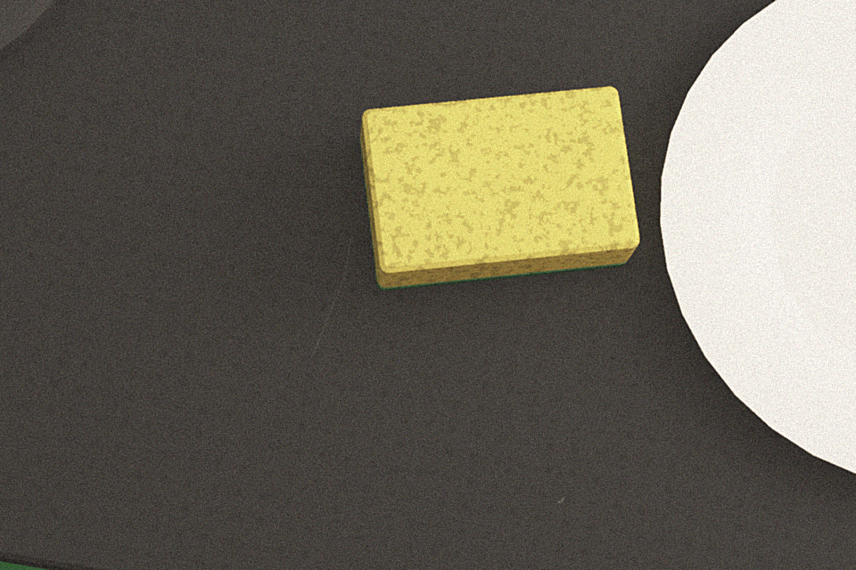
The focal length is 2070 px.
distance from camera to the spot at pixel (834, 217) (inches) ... 36.1
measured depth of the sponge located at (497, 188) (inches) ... 34.5
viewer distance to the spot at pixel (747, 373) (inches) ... 35.0
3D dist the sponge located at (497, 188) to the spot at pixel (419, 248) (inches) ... 1.7
